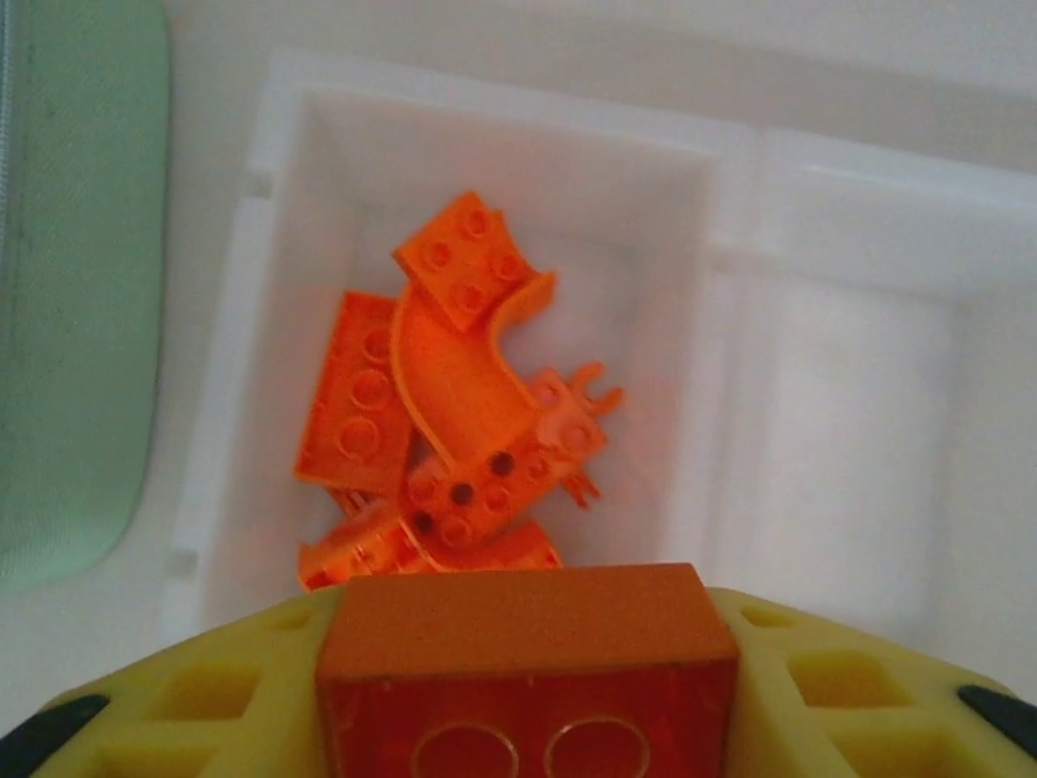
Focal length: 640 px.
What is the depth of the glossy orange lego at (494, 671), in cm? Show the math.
Real size ≈ 4.5 cm
Edge pixels: (316, 671), (736, 671)
Size in pixels = 736 − 316 = 420 px
Distance = focal length × real size ÷ size in pixels = 640 × 4.5 ÷ 420 = 6.9 cm
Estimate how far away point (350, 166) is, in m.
0.18
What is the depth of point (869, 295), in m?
0.23
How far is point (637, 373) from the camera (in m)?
0.20
